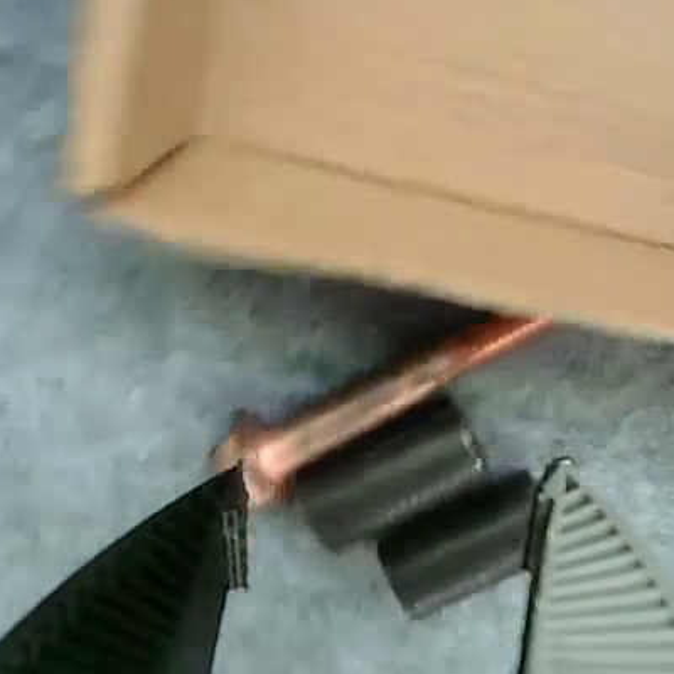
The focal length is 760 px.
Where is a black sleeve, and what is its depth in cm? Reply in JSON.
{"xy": [393, 469], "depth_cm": 14.1}
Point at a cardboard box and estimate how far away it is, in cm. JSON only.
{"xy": [452, 160], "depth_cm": 12.9}
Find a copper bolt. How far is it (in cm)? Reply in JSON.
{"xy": [376, 396], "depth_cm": 14.2}
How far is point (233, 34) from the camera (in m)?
0.122
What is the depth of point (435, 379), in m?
0.139
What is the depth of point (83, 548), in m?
0.166
